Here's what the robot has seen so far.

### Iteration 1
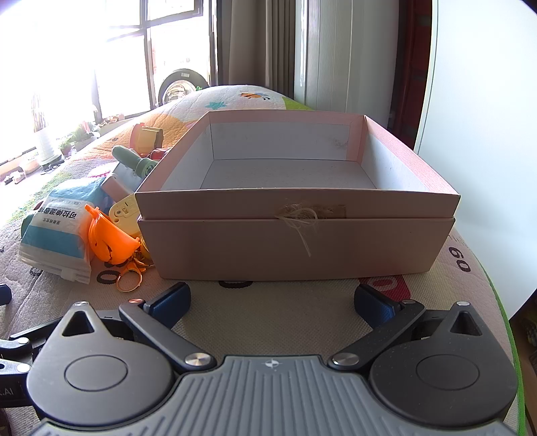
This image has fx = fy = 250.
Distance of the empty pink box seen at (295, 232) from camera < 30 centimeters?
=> Yes
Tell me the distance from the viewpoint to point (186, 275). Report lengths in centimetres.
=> 14.7
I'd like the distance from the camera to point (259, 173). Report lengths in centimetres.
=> 28.0

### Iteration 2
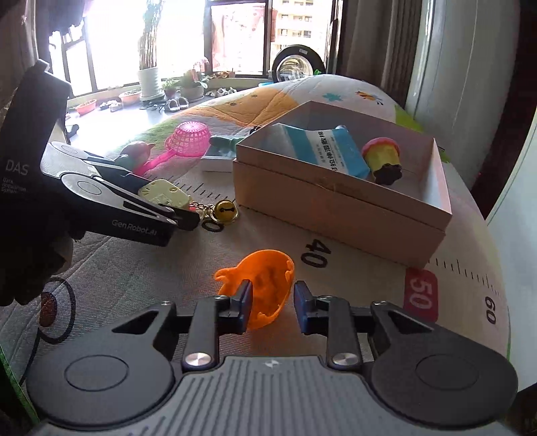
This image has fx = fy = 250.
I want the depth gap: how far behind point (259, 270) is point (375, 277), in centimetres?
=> 5.3
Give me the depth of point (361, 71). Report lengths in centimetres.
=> 81.1
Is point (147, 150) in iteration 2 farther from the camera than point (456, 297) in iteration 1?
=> Yes
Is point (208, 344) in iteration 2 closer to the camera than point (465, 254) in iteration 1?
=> Yes
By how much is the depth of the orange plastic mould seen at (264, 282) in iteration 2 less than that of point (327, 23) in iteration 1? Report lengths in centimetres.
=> 37.6
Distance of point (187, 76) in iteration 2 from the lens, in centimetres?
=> 221.1
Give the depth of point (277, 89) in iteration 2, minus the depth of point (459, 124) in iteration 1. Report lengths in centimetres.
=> 16.0
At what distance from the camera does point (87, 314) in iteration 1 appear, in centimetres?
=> 6.7
